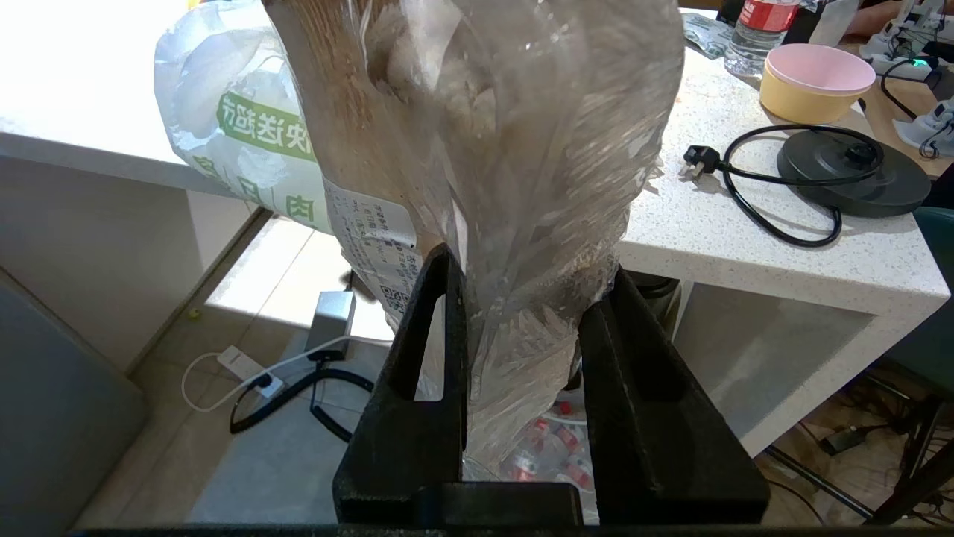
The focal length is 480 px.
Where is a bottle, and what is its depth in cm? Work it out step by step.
Position in the image: (753, 27)
Edges: (735, 24), (780, 42)
Size in the image = sqrt((780 - 735)**2 + (42 - 24)**2) = 48 px
Real size ~ 6.1 cm
Depth = focal length * real size / size in the image = 480 * 6.1 / 48 = 61.0 cm
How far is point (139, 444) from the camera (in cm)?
113.5
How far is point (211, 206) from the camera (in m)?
1.342
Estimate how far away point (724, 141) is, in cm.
54.9
